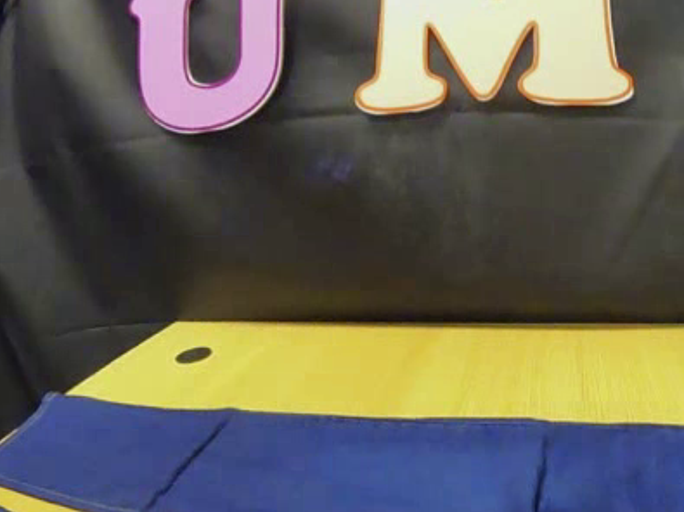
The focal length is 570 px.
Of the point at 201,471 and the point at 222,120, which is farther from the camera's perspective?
the point at 222,120

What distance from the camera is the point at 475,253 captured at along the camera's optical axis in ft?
2.520

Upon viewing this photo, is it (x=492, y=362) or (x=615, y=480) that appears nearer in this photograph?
(x=615, y=480)

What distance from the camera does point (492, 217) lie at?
0.752m

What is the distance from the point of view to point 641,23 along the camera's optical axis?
2.189 ft

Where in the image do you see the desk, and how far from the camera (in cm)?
[520, 358], 64.8 cm

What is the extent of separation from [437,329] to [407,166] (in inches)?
10.36

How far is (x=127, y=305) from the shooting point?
937mm

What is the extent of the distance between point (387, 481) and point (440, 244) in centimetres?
44.7

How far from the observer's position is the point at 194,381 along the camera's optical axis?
26.74 inches

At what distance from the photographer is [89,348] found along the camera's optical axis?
0.971 m

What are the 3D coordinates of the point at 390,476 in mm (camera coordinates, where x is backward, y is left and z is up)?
(-406, -30, -193)

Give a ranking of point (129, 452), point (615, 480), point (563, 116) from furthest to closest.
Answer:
point (563, 116)
point (129, 452)
point (615, 480)

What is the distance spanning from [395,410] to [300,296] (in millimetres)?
337

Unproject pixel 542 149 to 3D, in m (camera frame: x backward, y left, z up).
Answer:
(-0.718, -0.262, 0.171)

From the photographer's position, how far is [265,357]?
28.87 inches

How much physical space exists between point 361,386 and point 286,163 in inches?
14.99

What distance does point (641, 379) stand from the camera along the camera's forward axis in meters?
0.551
